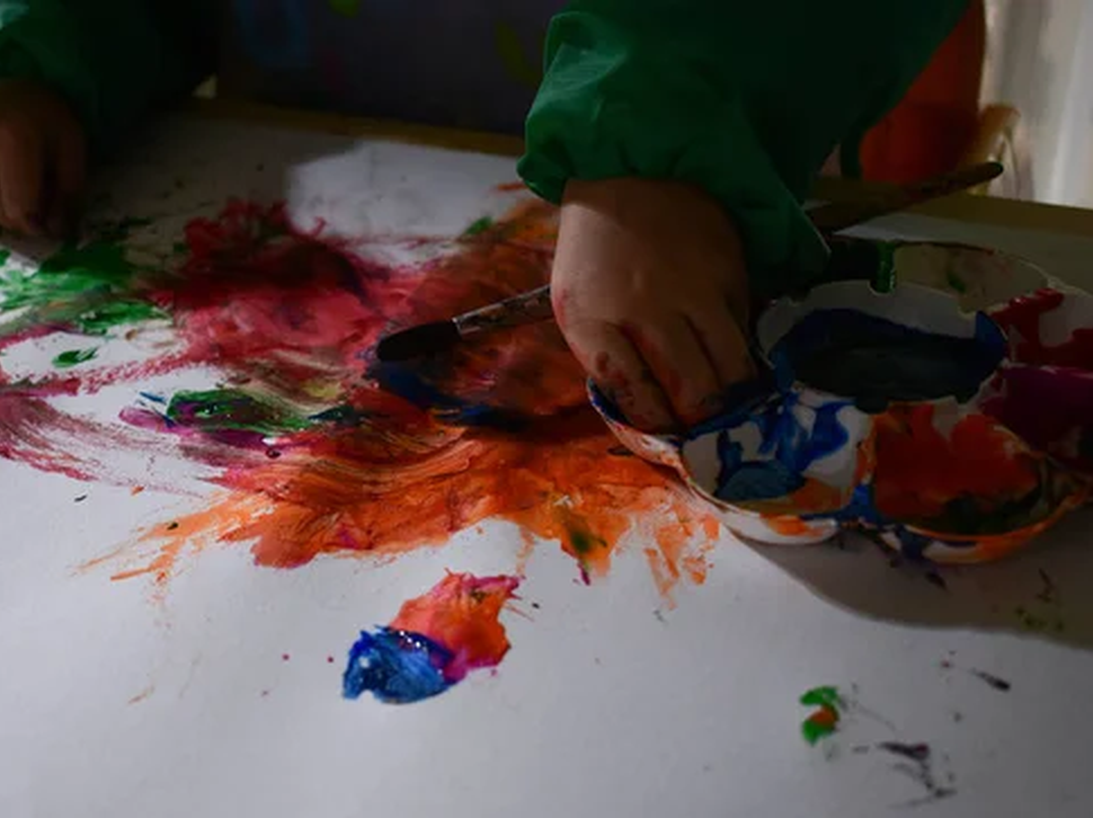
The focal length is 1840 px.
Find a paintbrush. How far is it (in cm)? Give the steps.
Position in the image: (541, 298)
Edge pixels: (375, 352), (1001, 167)
Size in the image = √((1001 - 375)² + (352 - 167)²) = 653 px
Physical size ≈ 17.5 cm
Depth = focal length × physical size / size in the image = 1840 × 17.5 / 653 = 49.3 cm
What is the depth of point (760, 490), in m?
0.427
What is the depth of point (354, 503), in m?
0.449
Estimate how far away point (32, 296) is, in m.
0.552
